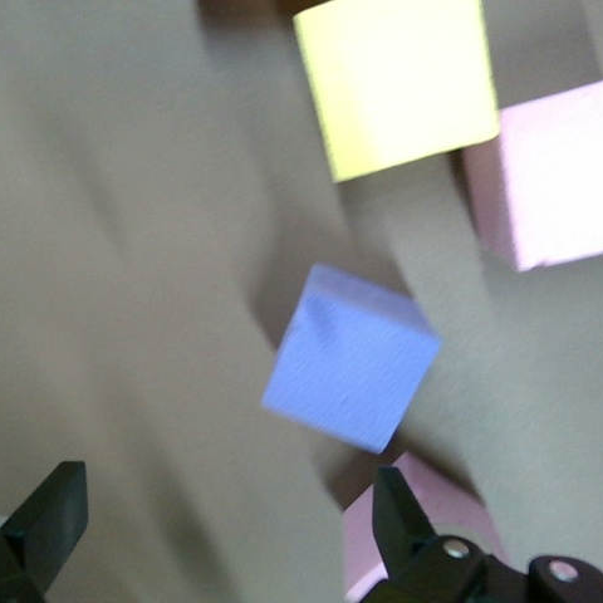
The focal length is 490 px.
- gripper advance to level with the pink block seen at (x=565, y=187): 2.2 centimeters
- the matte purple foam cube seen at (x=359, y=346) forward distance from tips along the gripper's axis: 4.4 centimeters
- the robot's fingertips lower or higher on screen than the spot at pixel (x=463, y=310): lower
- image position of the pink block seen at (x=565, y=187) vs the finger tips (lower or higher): higher
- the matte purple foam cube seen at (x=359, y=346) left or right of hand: right
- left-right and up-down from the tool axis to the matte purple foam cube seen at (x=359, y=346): right by 5.2 centimeters, then up by 4.2 centimeters
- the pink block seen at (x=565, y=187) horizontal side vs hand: right
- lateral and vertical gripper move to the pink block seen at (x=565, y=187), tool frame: right by 12.2 centimeters, then up by 10.4 centimeters
